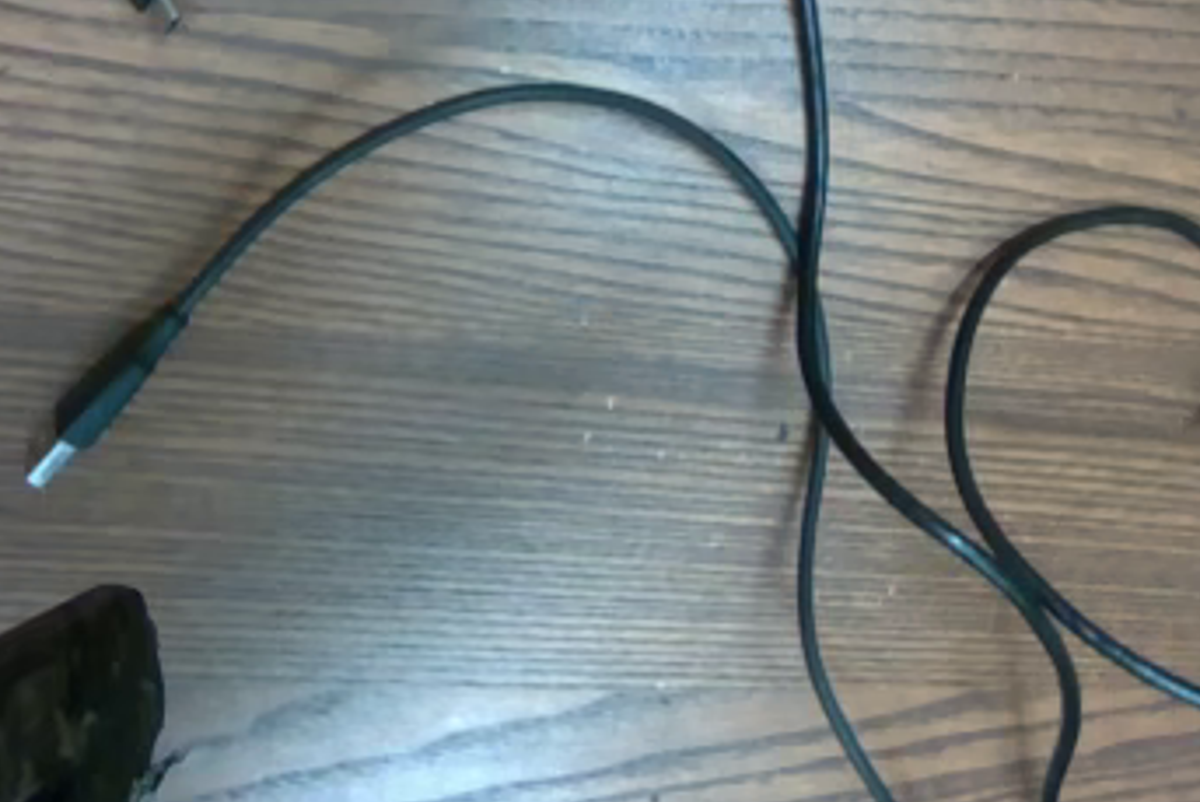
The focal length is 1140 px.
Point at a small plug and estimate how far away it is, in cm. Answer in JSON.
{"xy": [106, 390], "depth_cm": 25.6}
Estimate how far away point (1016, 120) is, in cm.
30.9
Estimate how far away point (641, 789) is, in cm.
31.0
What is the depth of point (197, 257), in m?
0.266
